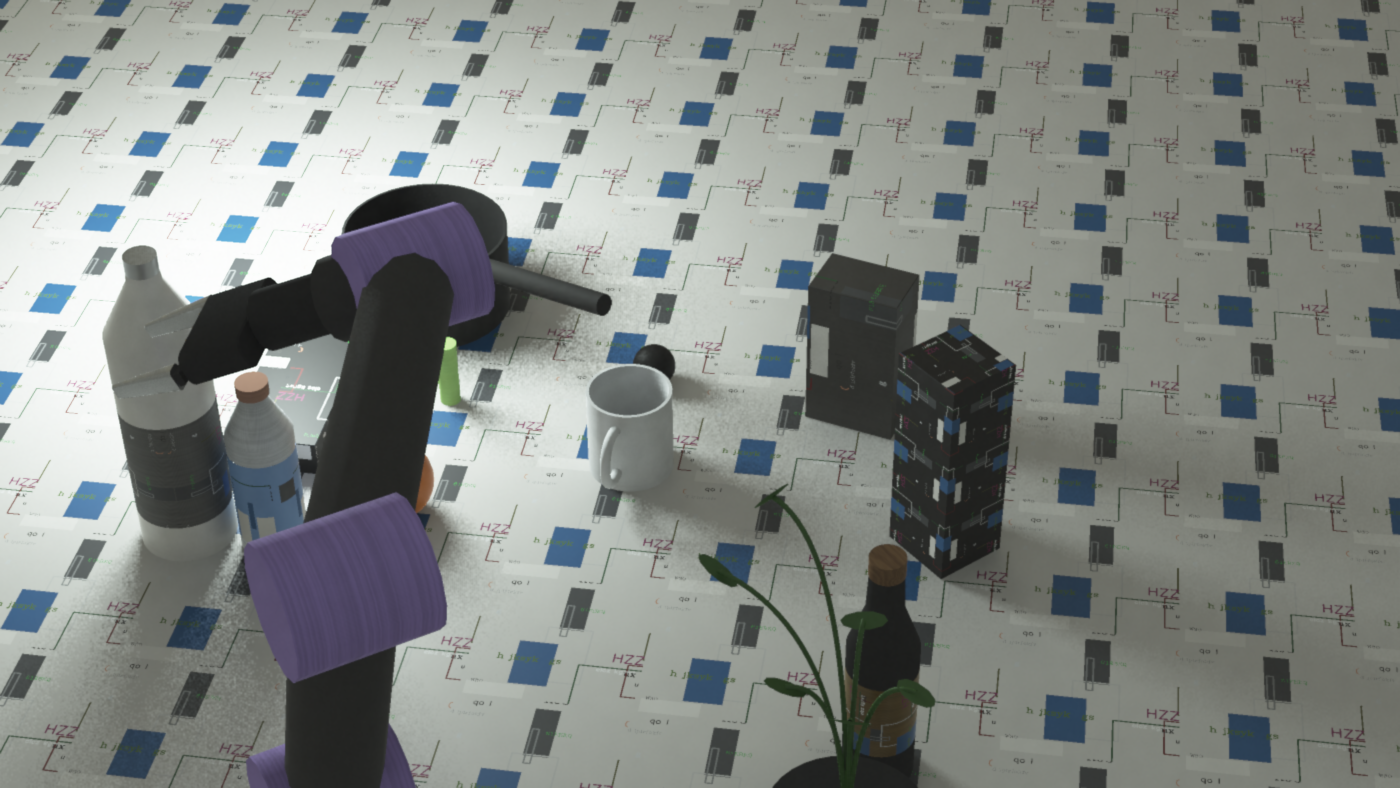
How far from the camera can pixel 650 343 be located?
2457 millimetres

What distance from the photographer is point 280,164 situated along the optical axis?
2731 millimetres

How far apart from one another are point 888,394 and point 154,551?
70.3cm

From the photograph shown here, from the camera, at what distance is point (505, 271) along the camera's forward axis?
2387 millimetres

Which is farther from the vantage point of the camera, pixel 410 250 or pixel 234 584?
pixel 234 584

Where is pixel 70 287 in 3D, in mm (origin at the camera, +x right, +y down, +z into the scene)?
(-667, -113, 2544)

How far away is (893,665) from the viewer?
188.6 centimetres

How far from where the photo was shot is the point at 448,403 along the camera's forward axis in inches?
93.60

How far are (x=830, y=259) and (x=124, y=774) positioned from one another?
807 mm

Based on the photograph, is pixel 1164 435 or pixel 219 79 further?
pixel 219 79

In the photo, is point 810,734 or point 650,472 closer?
point 810,734

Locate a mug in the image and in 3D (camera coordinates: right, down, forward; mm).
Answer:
[630, 427], at (-64, 31, 2226)

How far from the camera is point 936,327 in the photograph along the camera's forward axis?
247.5cm

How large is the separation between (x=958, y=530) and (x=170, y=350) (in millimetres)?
710

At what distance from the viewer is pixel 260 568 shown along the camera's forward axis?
144.6 cm

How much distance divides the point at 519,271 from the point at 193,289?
39.2 centimetres

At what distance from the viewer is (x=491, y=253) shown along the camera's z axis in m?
2.421

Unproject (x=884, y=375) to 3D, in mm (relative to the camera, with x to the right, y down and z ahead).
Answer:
(176, -18, 2286)
